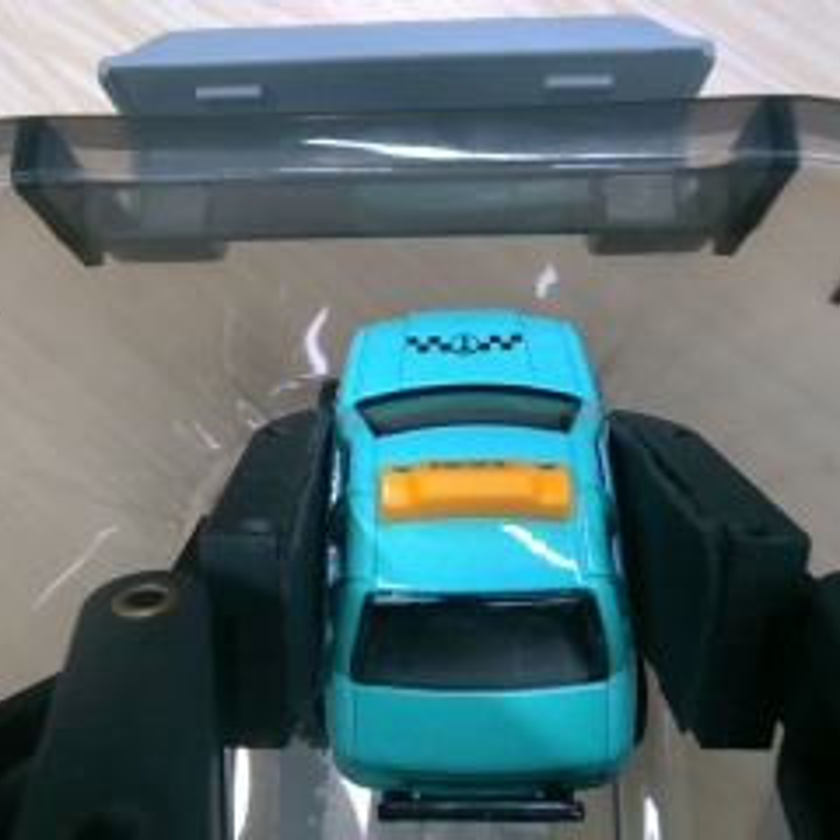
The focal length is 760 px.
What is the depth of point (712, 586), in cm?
7.0
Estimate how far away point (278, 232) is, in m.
0.12
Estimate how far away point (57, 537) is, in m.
0.22
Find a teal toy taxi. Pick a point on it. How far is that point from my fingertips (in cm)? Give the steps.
Where the fingertips would meet: pixel (464, 464), depth ≈ 11.2 cm
Teal toy taxi: pixel (481, 684), depth ≈ 7.9 cm
Forward = object depth − fingertip depth = 7.9 − 11.2 = -3.3 cm
Right of the fingertips ≈ -0.1 cm
Down from the fingertips ≈ 2.1 cm
Straight-line distance = √(forward² + right² + down²) = √((-3.3)² + (-0.1)² + 2.1²) = 3.9 cm
